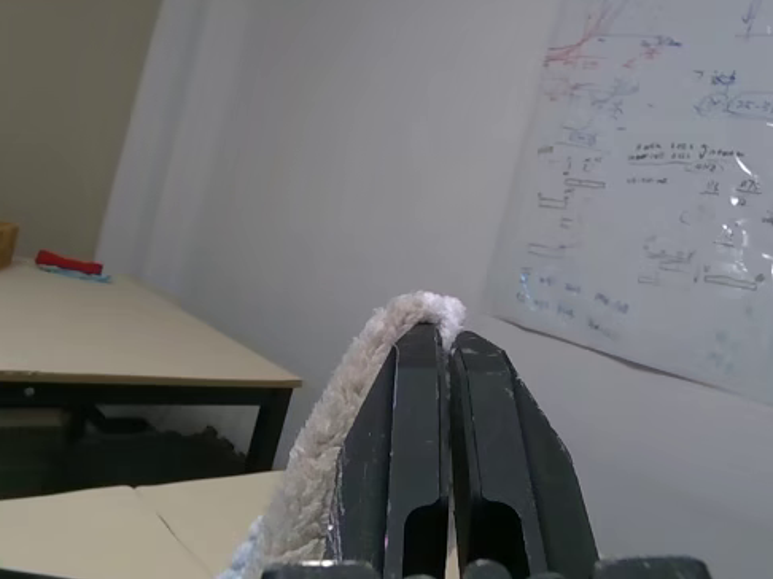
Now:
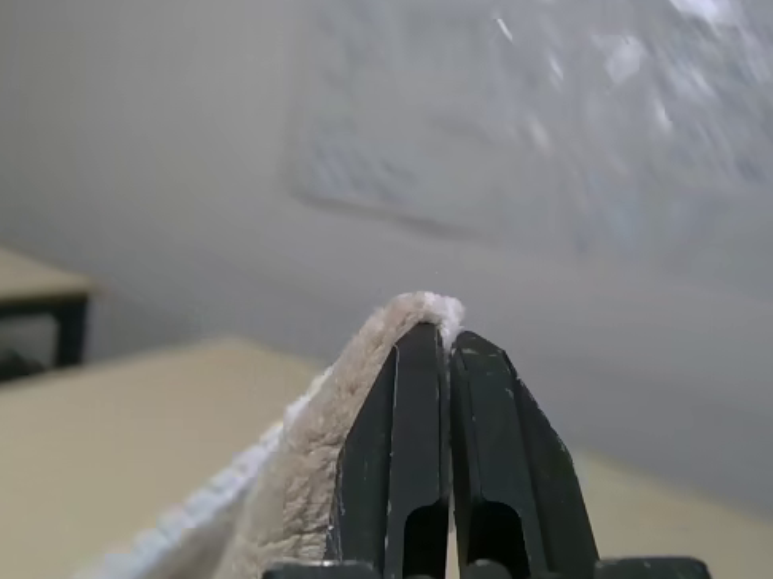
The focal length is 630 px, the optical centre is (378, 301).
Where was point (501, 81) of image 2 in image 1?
[738, 224]
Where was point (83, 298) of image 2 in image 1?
[288, 392]
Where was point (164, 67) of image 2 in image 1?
[386, 187]
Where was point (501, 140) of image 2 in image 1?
[734, 286]
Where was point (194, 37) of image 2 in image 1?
[417, 162]
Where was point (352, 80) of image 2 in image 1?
[569, 211]
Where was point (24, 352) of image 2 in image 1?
[220, 431]
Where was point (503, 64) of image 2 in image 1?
[741, 206]
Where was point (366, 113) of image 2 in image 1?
[581, 245]
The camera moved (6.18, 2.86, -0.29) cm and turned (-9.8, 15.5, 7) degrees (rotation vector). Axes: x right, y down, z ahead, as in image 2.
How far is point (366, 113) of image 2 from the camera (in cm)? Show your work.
Match in image 1: (581, 245)
Lens distortion: small
Without the rotation = (581, 245) rotated by (9.8, -15.5, -7) degrees = (393, 125)
Parallax in x = 393 - 366 = 27 px
Pixels from centre = 393 - 378 = 15 px
Depth = (focal length * move right - pixels from centre * move ahead) / parallax = (630 * 6.18 - 15 * (-0.29)) / 27 = (3893.4 - (-4.35)) / 27 = 3897.75 / 27 = 144.4 cm
